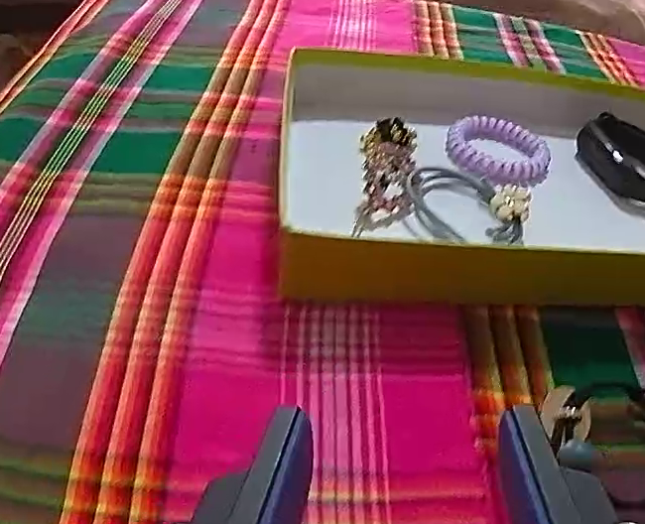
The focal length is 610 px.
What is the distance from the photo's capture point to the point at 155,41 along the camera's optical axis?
370 mm

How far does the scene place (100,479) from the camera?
16.5 cm

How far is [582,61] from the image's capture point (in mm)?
418

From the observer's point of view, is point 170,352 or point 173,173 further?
point 173,173

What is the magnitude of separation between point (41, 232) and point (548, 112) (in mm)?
273

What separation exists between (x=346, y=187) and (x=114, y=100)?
145 millimetres

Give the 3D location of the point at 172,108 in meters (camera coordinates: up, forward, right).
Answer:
(0.081, 0.313, -0.082)

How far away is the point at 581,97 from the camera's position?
1.061 ft

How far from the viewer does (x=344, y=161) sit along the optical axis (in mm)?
287

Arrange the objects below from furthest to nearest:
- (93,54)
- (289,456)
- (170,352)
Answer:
1. (93,54)
2. (170,352)
3. (289,456)

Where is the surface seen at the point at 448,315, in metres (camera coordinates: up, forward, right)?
(-0.020, 0.223, 0.046)

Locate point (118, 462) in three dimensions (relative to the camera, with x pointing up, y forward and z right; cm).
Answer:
(-5.9, 17.0, -6.3)

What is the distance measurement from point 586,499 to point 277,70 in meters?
0.32

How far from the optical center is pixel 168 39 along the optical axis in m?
0.38

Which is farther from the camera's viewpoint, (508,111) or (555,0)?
(555,0)

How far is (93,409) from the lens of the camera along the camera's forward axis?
0.18m

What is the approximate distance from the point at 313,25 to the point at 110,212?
231 mm

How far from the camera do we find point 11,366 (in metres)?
0.19

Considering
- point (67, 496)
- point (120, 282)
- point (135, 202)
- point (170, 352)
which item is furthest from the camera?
point (135, 202)

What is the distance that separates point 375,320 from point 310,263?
33 mm

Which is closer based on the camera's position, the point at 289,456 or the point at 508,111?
the point at 289,456

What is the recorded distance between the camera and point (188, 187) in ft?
0.87

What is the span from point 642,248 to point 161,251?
0.704ft
